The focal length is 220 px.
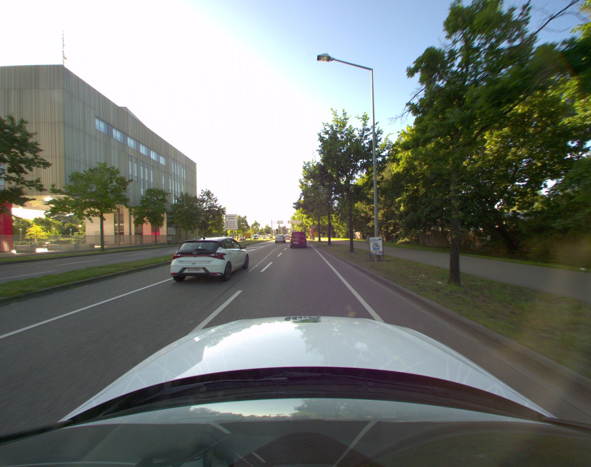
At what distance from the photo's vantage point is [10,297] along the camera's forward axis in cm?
498

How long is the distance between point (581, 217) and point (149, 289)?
553 inches

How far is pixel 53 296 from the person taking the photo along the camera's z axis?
5.53m

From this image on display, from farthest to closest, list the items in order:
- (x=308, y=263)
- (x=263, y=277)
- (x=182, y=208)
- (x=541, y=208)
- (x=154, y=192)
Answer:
(x=182, y=208), (x=154, y=192), (x=541, y=208), (x=308, y=263), (x=263, y=277)

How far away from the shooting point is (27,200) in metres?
17.8

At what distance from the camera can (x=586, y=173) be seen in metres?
6.87

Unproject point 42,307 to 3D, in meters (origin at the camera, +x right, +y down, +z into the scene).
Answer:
(-5.53, 1.59, 4.75)

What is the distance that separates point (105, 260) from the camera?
15.8 meters

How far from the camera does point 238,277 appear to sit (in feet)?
25.4

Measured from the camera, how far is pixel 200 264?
6.12 metres

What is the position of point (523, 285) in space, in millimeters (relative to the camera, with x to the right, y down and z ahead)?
(5462, 1278, 5390)

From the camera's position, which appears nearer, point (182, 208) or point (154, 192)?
point (154, 192)

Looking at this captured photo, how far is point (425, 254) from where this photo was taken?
40.5ft

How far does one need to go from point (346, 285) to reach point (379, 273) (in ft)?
4.76

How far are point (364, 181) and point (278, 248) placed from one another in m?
11.7

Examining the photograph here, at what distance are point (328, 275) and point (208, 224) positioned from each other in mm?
50035

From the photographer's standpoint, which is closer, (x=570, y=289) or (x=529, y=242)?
(x=570, y=289)

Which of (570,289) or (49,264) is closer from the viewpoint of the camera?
(570,289)

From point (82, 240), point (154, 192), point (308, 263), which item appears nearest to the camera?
point (308, 263)

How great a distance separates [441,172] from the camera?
42.7ft

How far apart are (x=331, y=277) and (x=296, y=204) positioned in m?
28.5

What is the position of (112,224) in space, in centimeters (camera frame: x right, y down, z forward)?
(-4170, -174, 4933)

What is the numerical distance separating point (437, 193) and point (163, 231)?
53.3m
